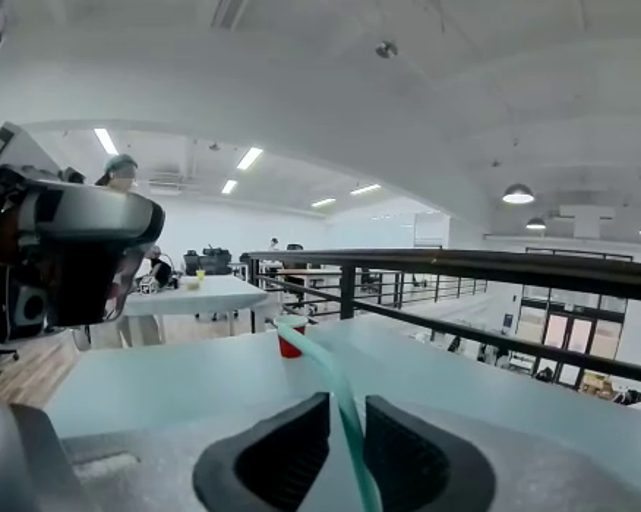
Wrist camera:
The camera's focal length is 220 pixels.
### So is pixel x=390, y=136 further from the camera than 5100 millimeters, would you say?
no

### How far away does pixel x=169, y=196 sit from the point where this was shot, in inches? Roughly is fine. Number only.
243

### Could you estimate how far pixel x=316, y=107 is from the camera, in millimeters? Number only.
2652

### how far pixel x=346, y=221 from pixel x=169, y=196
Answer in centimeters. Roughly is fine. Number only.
553

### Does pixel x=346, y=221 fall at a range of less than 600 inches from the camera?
yes

